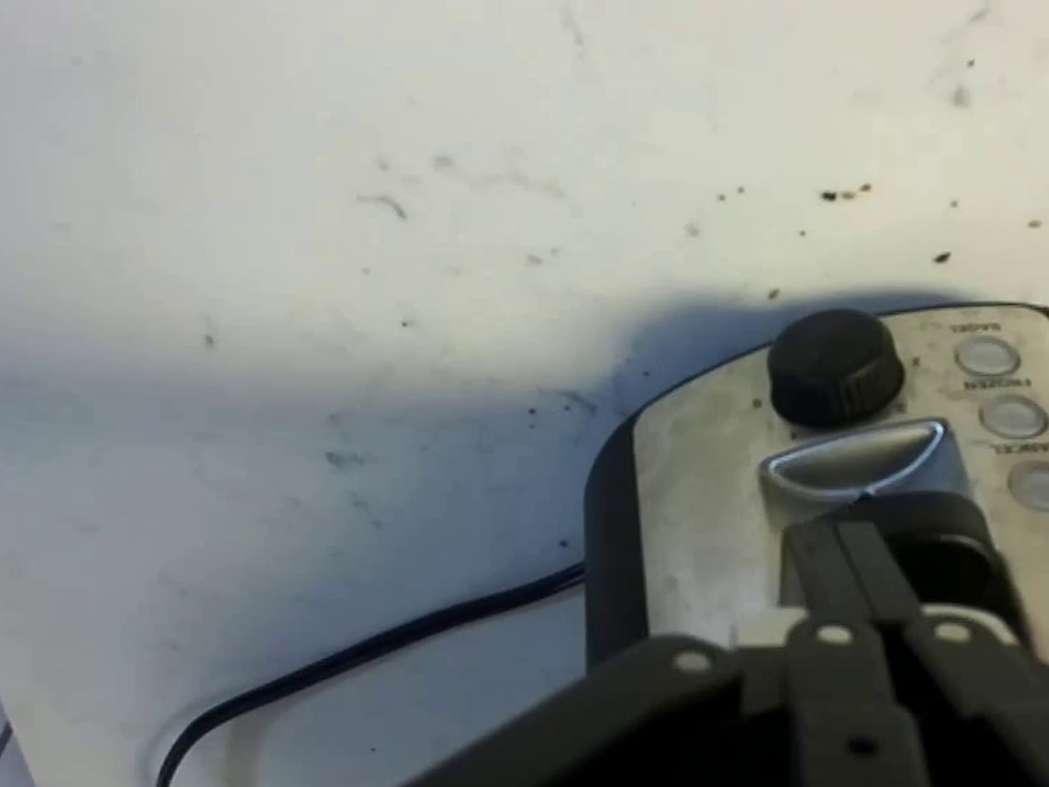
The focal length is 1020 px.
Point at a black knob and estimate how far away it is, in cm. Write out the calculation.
Location: (837, 368)
Edge pixels: (771, 390), (897, 348)
Size in the image = √((897 - 771)² + (390 - 348)²) = 133 px
Actual size ≈ 2.7 cm
Depth = focal length · actual size / size in the image = 1020 · 2.7 / 133 = 20.7 cm
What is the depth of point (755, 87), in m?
0.216
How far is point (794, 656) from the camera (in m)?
0.121
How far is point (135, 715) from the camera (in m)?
0.357
